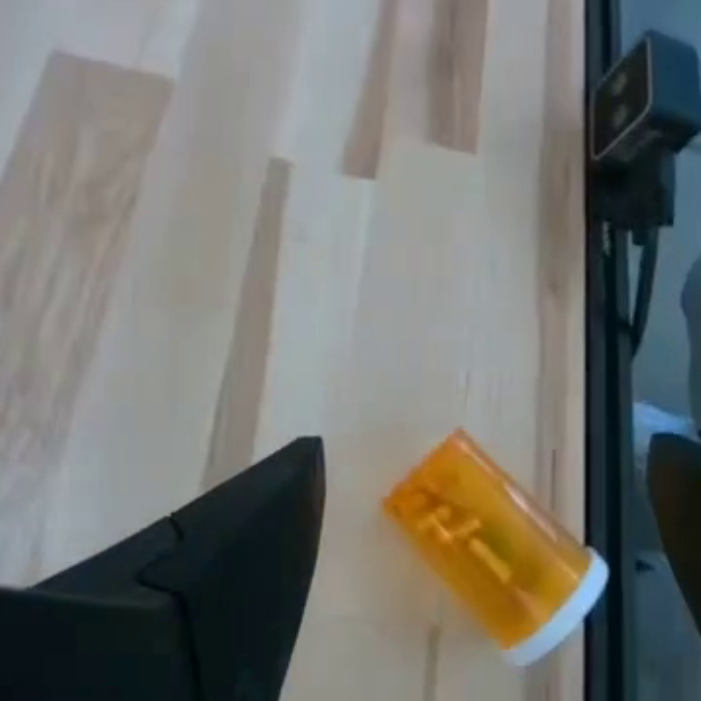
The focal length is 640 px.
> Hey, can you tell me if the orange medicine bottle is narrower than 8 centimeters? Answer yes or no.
yes
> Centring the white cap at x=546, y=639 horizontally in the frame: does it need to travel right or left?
left
